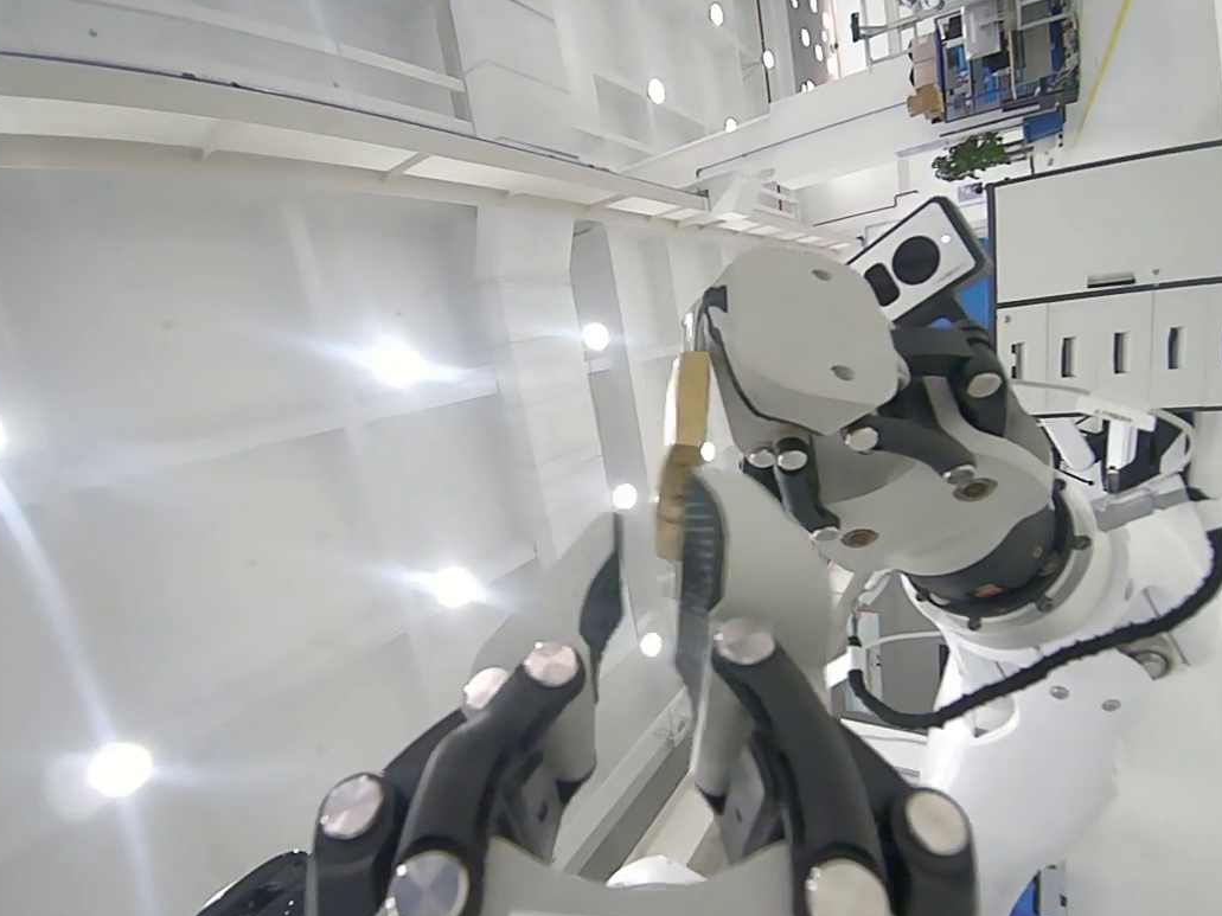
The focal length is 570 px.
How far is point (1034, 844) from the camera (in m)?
0.315
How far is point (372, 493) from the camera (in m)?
3.026
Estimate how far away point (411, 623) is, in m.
3.243
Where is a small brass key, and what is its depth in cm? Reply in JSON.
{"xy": [670, 506], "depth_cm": 13.3}
